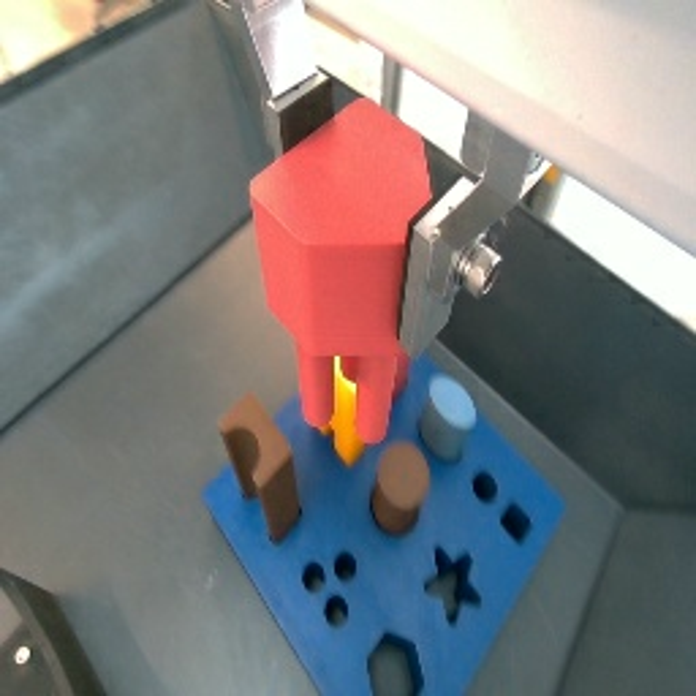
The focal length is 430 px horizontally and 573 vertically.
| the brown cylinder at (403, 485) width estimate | 3.7 centimeters |
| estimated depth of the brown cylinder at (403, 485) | 32.4 centimeters |
